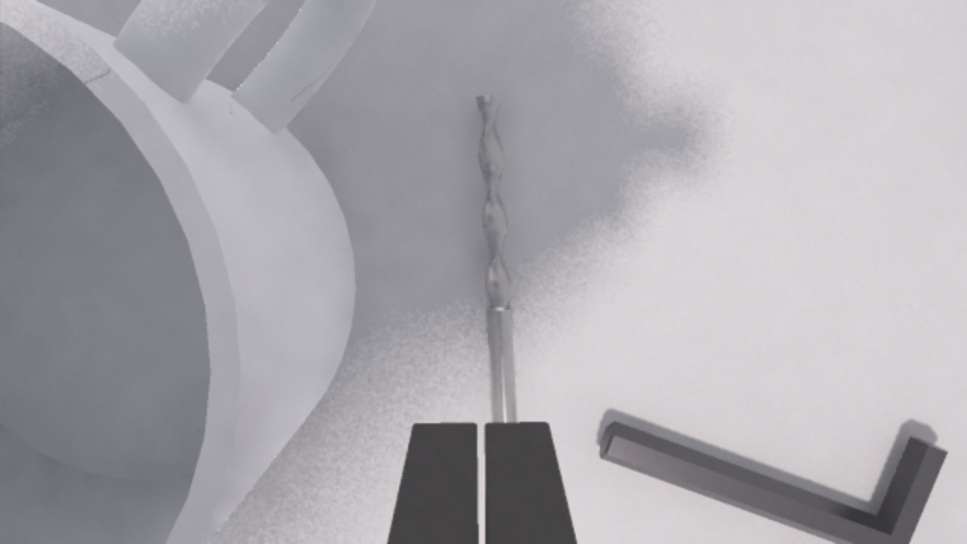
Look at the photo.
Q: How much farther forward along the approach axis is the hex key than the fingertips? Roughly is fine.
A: 5 centimetres
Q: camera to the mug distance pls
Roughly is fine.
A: 16 centimetres
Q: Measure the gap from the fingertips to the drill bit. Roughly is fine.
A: 8 centimetres
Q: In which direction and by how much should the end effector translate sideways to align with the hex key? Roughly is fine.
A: right: 6 centimetres
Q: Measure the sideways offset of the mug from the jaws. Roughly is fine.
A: left: 7 centimetres
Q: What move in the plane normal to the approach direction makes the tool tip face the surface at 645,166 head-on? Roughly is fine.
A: right: 3 centimetres / up: 0 centimetres
